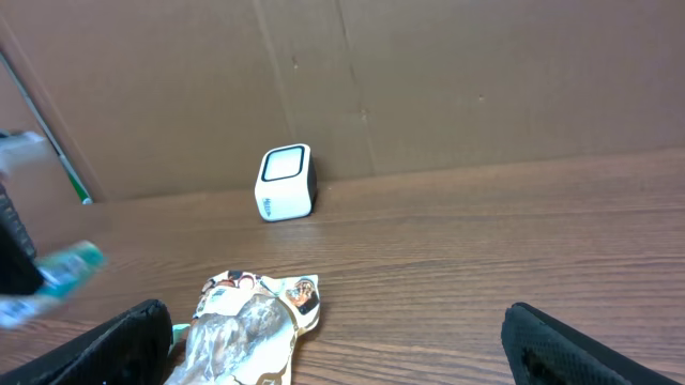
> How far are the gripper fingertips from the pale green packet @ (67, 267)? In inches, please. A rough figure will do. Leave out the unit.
12
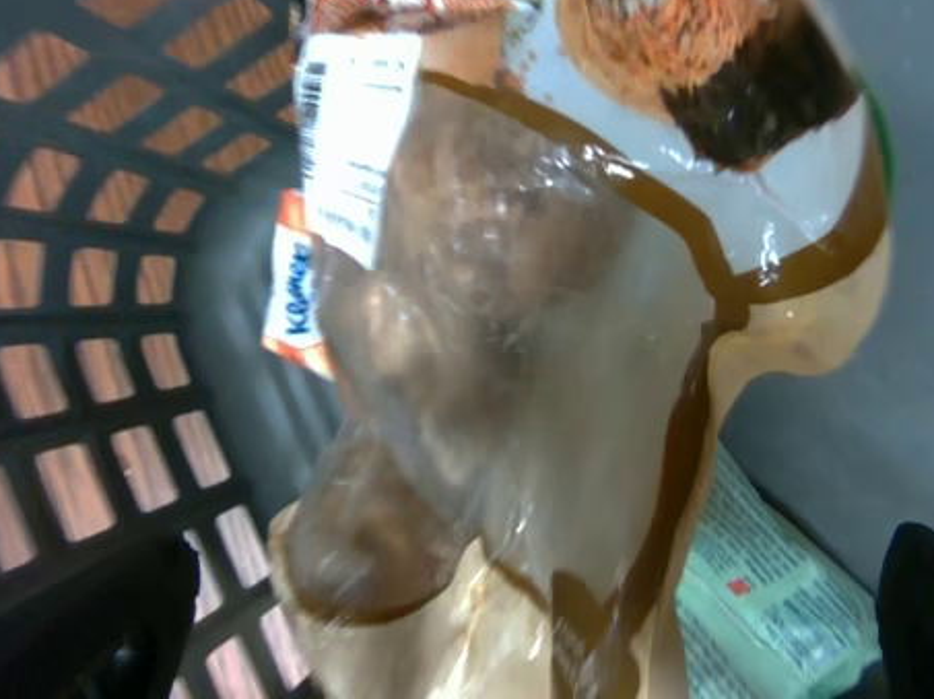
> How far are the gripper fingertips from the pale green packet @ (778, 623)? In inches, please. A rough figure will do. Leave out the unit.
5
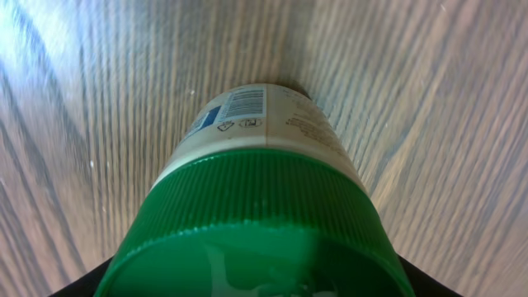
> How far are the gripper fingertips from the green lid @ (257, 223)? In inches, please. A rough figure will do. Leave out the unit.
2
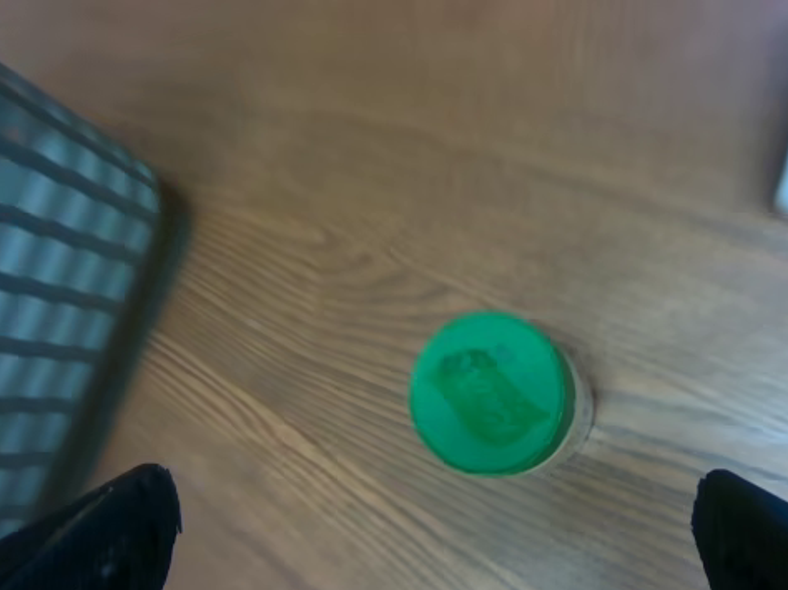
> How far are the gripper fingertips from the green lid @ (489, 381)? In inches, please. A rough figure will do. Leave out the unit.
5
